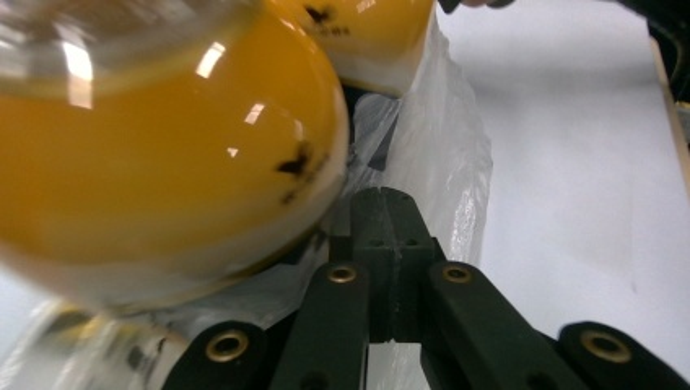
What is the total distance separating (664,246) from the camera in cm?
18.9

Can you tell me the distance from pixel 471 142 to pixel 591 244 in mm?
90

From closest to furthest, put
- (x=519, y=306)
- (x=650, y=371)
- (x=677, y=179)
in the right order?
1. (x=650, y=371)
2. (x=519, y=306)
3. (x=677, y=179)

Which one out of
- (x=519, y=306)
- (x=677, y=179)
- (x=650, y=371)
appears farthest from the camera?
(x=677, y=179)

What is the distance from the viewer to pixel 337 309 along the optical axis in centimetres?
6.1

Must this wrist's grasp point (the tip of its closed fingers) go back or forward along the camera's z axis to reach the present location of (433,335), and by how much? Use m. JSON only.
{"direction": "back", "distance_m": 0.044}

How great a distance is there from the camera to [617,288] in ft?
0.57

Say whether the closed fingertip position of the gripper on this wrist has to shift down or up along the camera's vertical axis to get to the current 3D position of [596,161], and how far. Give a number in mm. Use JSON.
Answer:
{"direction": "up", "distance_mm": 29}

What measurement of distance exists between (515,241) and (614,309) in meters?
0.05

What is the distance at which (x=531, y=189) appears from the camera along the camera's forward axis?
21.1 centimetres

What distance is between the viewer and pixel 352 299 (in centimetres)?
6.4

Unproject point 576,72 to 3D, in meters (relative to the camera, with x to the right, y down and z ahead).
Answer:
(0.188, -0.100, 0.284)

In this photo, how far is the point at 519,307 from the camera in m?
0.17

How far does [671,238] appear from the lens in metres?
0.19

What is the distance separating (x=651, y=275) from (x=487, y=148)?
10.8 centimetres

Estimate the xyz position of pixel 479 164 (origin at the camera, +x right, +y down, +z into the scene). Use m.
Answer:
(0.084, -0.019, 0.220)

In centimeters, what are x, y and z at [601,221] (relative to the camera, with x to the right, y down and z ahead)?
(14.4, 1.5, 19.8)

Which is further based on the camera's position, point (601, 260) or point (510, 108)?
point (510, 108)

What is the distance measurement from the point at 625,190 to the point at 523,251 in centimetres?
8.6

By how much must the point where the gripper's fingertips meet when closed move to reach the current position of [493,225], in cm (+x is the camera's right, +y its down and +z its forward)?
(7.3, 0.9, 8.1)

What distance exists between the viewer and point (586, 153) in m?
0.23

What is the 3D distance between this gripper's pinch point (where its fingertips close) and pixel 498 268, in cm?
10.0

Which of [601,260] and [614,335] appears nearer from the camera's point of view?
[614,335]

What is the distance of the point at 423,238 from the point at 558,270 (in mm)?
135

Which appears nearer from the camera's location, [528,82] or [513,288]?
[513,288]

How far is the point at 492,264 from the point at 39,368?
20.0 cm

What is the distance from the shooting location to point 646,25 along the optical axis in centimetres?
33.2
